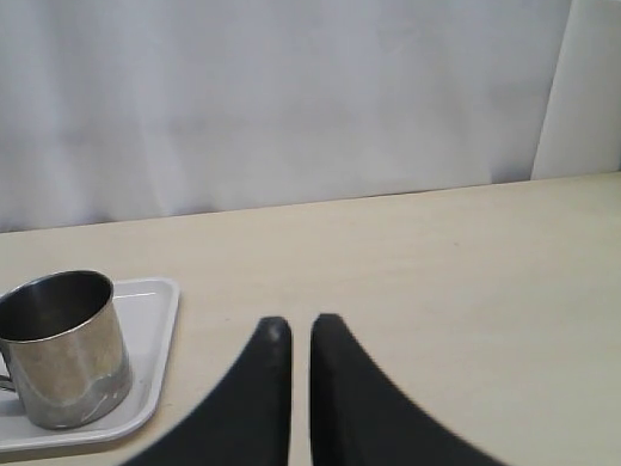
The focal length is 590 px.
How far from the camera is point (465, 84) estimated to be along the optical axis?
2.201 feet

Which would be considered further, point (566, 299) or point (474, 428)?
point (566, 299)

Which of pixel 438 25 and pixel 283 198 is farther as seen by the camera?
pixel 283 198

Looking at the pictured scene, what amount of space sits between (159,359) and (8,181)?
0.369m

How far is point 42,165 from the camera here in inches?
26.87

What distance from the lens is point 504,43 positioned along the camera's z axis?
0.652m

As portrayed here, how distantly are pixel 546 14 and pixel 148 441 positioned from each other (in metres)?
0.572

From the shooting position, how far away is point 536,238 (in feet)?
2.016

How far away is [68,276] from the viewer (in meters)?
0.437

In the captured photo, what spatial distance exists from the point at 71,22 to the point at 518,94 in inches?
19.53

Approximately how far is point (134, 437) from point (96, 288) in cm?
11.1

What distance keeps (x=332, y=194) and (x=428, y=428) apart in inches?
25.86

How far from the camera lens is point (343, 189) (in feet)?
2.378

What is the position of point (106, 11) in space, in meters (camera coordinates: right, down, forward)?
(-0.212, -0.231, 0.604)

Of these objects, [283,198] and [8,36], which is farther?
[283,198]

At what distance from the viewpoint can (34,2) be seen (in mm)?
595

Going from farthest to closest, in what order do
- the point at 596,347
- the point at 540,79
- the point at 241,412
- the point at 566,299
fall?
the point at 540,79 → the point at 566,299 → the point at 596,347 → the point at 241,412

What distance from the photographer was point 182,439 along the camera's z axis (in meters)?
0.070

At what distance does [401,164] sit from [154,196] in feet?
0.993

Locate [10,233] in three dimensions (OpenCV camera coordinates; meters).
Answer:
(-0.371, 0.001, 0.715)

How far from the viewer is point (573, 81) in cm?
68.1

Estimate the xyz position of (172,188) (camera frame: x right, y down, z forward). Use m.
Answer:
(-0.168, -0.054, 0.708)

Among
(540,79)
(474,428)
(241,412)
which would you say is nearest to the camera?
(241,412)
